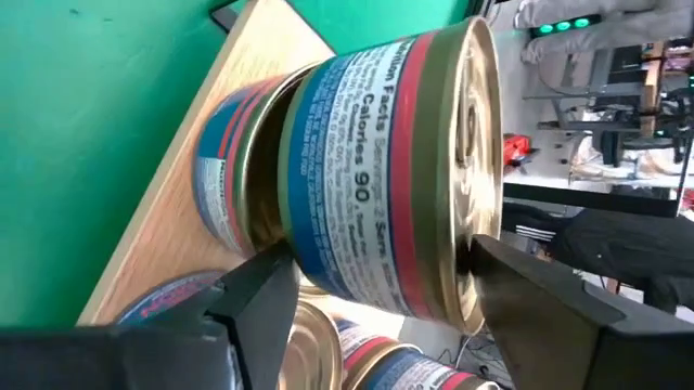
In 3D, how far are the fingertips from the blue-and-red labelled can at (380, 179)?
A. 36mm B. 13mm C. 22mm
A.

